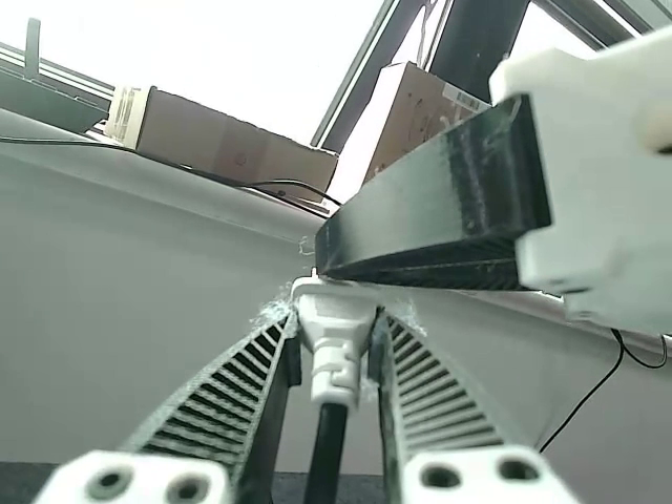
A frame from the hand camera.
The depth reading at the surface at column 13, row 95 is 37.9 centimetres.
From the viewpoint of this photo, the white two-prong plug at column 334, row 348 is 12.0 centimetres away.
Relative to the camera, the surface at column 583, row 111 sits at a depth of 9.1 centimetres.
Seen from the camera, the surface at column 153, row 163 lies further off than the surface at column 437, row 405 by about 27.5 centimetres.
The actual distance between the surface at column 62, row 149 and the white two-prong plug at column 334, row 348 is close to 31.2 centimetres.
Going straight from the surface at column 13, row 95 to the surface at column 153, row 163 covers 13.1 centimetres.
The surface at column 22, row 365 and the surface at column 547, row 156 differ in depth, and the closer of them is the surface at column 547, row 156.
